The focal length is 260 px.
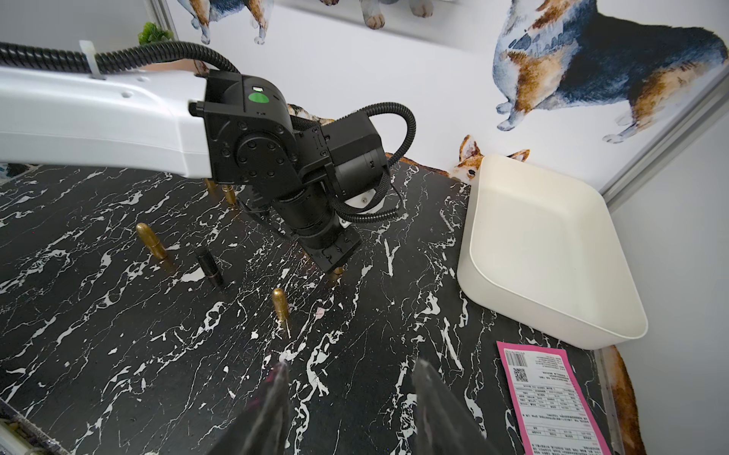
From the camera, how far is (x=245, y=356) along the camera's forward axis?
0.355 metres

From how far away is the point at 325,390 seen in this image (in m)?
0.338

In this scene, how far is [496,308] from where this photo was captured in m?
0.413

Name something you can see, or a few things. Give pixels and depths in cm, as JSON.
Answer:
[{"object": "pink label", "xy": [548, 401], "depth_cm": 35.2}, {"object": "black tube", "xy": [210, 267], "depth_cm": 38.0}]

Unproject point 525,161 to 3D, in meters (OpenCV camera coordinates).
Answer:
(0.396, -0.148, 0.586)

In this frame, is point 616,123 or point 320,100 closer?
point 616,123

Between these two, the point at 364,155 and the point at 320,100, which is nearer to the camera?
the point at 364,155

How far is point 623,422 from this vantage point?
353 mm

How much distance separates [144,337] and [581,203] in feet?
2.771

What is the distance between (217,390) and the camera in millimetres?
327

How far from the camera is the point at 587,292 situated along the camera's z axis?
1.509ft

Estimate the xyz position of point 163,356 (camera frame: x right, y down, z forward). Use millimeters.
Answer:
(-257, 160, 345)

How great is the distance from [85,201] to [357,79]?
0.615 meters

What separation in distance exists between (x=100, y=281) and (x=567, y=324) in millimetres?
715

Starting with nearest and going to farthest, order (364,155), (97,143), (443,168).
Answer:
(97,143)
(364,155)
(443,168)

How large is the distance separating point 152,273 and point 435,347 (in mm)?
464

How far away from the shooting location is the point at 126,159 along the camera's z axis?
0.162 m

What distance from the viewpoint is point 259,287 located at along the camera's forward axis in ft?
1.375
